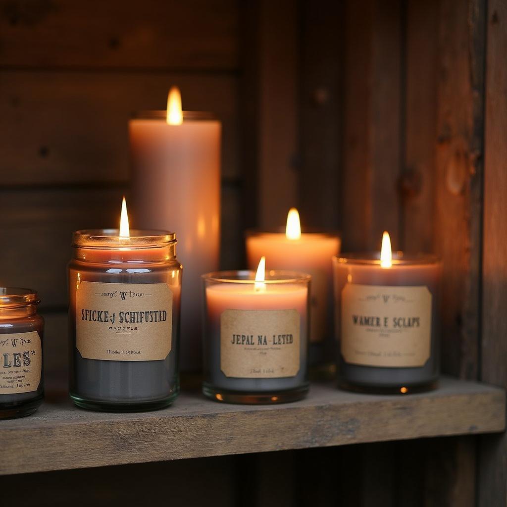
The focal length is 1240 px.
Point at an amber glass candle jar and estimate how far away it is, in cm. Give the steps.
Pixel: (125, 320)
Endpoints: (117, 229), (123, 410)
Span in pixels = sqrt((123 - 117)**2 + (410 - 229)**2) = 181 px
Actual span ~ 12.5 cm
Distance = focal length * actual span / span in pixels = 1240 * 12.5 / 181 = 85.6 cm
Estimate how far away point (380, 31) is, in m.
1.03
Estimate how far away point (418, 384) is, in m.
0.93
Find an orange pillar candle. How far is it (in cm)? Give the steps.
Pixel: (179, 199)
Endpoints: (171, 90), (199, 366)
Span in pixels = sqrt((199 - 171)**2 + (366 - 90)**2) = 277 px
Actual span ~ 21.4 cm
Distance = focal length * actual span / span in pixels = 1240 * 21.4 / 277 = 95.8 cm
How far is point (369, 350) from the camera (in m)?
0.92
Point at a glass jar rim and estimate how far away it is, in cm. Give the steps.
Pixel: (250, 276)
Endpoints: (201, 276), (310, 277)
Span in pixels = sqrt((310 - 201)**2 + (277 - 276)**2) = 109 px
Actual span ~ 8.1 cm
Distance = focal length * actual span / span in pixels = 1240 * 8.1 / 109 = 92.1 cm
